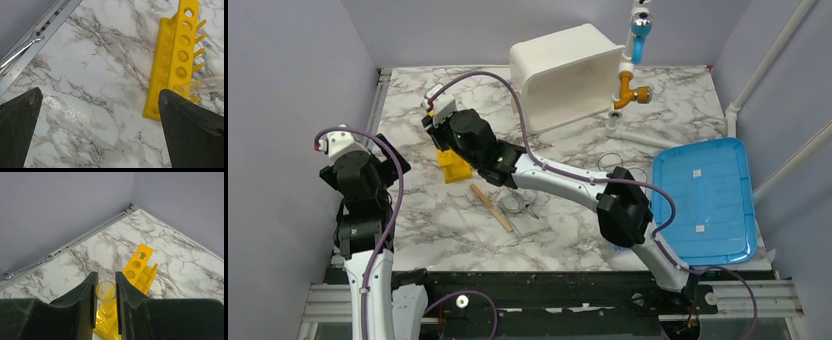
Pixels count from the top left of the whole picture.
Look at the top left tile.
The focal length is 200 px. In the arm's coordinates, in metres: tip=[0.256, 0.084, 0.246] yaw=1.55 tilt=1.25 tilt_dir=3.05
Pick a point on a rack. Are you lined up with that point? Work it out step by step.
Rack: pixel (174, 53)
Going straight down, the gripper lands at: (77, 125)
Error right in the picture ≈ 0.153 m
Error up in the picture ≈ 0.111 m
Picture right, in the arm's axes = (cos(yaw), sin(yaw)) = (cos(1.55), sin(1.55)) = (0.021, 1.000)
Picture up, in the arm's axes = (-sin(yaw), cos(yaw)) = (-1.000, 0.021)
Move = error right · picture right + error up · picture up = 0.153 · (0.021, 1.000) + 0.111 · (-1.000, 0.021) = (-0.108, 0.155) m
Goal = tip + move = (0.256, 0.084) + (-0.108, 0.155) = (0.148, 0.239) m
Distance to move = √((-0.108)² + 0.155²) = 0.189 m
Lined up (within 0.02 m)? 0.189 ≥ 0.02, so no
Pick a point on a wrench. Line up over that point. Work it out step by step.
Wrench: pixel (10, 58)
Going straight down, the gripper lands at: (77, 125)
Error right in the picture ≈ -0.133 m
Error up in the picture ≈ 0.120 m
Picture right, in the arm's axes = (cos(yaw), sin(yaw)) = (cos(1.55), sin(1.55)) = (0.021, 1.000)
Picture up, in the arm's axes = (-sin(yaw), cos(yaw)) = (-1.000, 0.021)
Move = error right · picture right + error up · picture up = -0.133 · (0.021, 1.000) + 0.120 · (-1.000, 0.021) = (-0.123, -0.130) m
Goal = tip + move = (0.256, 0.084) + (-0.123, -0.130) = (0.133, -0.046) m
Distance to move = √((-0.123)² + (-0.130)²) = 0.179 m
Lined up to begin with (within 0.02 m)? 0.179 ≥ 0.02, so no
